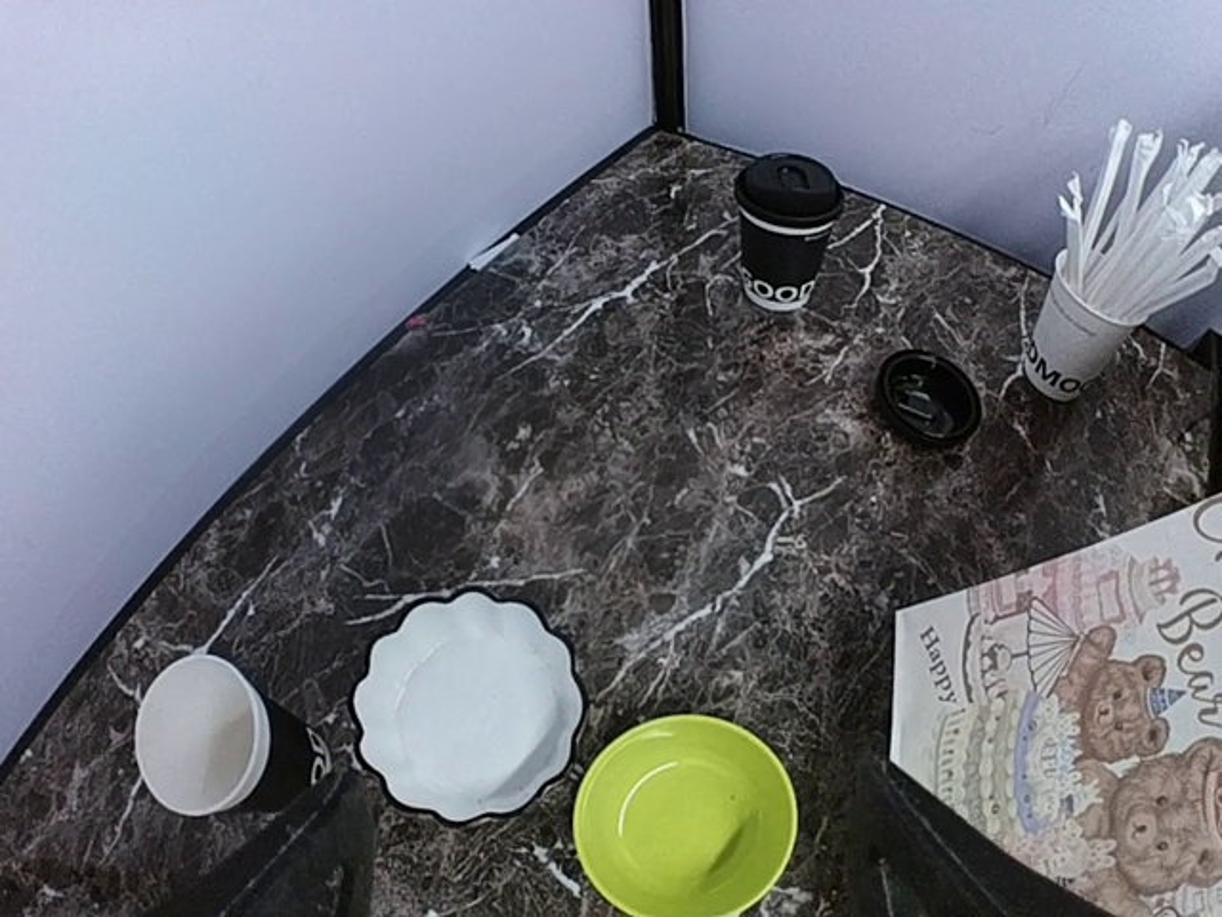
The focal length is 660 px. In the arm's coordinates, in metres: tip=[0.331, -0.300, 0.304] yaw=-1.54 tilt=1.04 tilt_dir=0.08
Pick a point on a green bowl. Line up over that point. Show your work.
Green bowl: at (684, 812)
Spot straight below the gripper: (651, 849)
Error right in the picture ≈ 0.020 m
Error up in the picture ≈ 0.020 m
Picture right, in the arm's axes = (cos(yaw), sin(yaw)) = (cos(-1.54), sin(-1.54)) = (0.031, -1.000)
Picture up, in the arm's axes = (-sin(yaw), cos(yaw)) = (1.000, 0.031)
Move = error right × picture right + error up × picture up = 0.020 × (0.031, -1.000) + 0.020 × (1.000, 0.031) = (0.021, -0.019) m
New position = tip + move = (0.331, -0.300) + (0.021, -0.019) = (0.352, -0.319) m
Length of the move = √(0.021² + (-0.019)²) = 0.028 m
Lined up before moving (within 0.02 m)? 0.028 ≥ 0.02, so no
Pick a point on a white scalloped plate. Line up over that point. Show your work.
White scalloped plate: at (468, 702)
Spot straight below the gripper: (651, 849)
Error right in the picture ≈ -0.107 m
Error up in the picture ≈ 0.090 m
Picture right, in the arm's axes = (cos(yaw), sin(yaw)) = (cos(-1.54), sin(-1.54)) = (0.031, -1.000)
Picture up, in the arm's axes = (-sin(yaw), cos(yaw)) = (1.000, 0.031)
Move = error right × picture right + error up × picture up = -0.107 × (0.031, -1.000) + 0.090 × (1.000, 0.031) = (0.087, 0.110) m
New position = tip + move = (0.331, -0.300) + (0.087, 0.110) = (0.418, -0.190) m
Length of the move = √(0.087² + 0.110²) = 0.140 m
Lined up before moving (within 0.02 m)? 0.140 ≥ 0.02, so no
